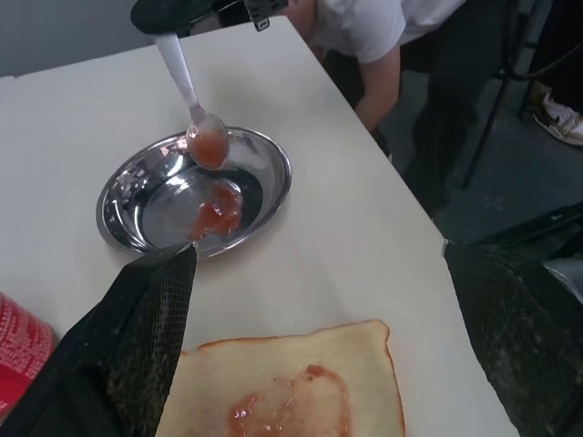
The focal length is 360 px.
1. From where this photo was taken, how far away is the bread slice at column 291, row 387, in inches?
Somewhere near 6.5 in.
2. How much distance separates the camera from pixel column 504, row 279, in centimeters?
About 7.3 cm from the camera.
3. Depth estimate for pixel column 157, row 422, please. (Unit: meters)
0.069 m or so.
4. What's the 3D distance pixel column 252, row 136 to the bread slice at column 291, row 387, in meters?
Somewhere around 0.183 m.
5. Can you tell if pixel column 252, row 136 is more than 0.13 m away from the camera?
Yes.
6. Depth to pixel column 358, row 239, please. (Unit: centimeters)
Roughly 23.0 cm from the viewpoint.
